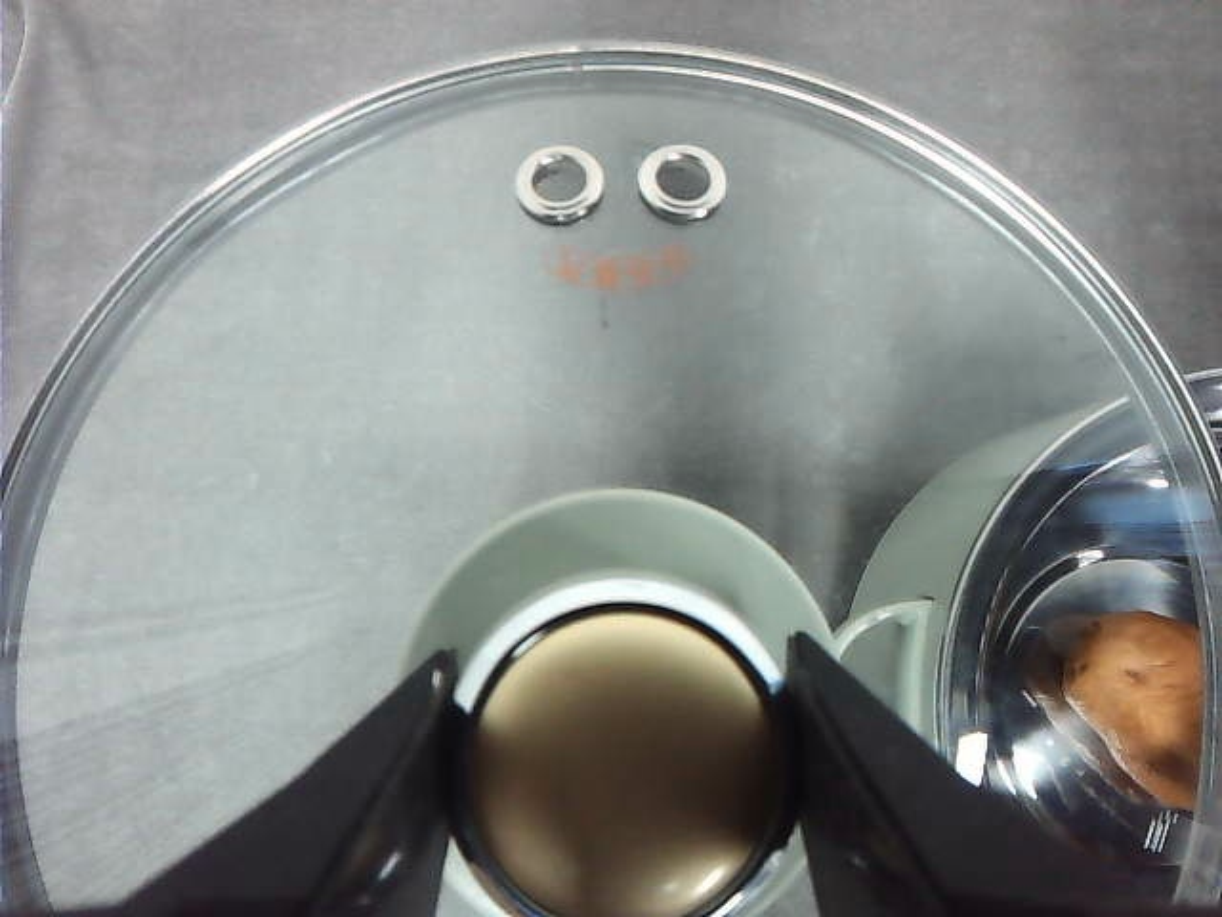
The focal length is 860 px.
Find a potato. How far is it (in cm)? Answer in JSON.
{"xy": [1131, 677], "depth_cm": 33.2}
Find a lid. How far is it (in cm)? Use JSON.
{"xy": [367, 354], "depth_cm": 44.9}
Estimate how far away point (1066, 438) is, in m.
0.31
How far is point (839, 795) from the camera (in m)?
0.10
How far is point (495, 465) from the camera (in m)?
0.44
